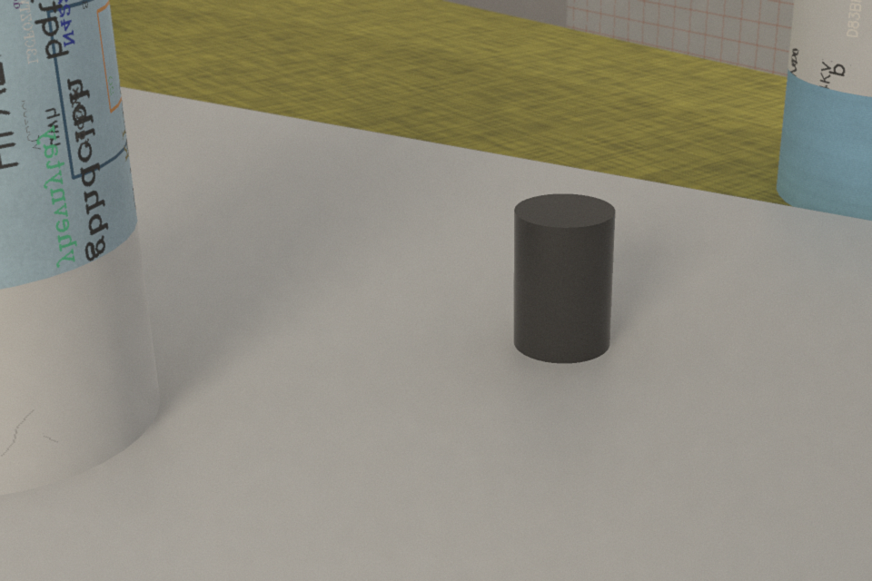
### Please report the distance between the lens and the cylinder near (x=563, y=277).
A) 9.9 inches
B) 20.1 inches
A)

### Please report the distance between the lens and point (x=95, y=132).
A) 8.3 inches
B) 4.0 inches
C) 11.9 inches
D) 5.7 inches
A)

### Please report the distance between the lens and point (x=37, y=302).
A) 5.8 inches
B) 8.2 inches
B)

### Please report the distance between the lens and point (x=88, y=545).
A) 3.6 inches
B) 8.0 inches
B)

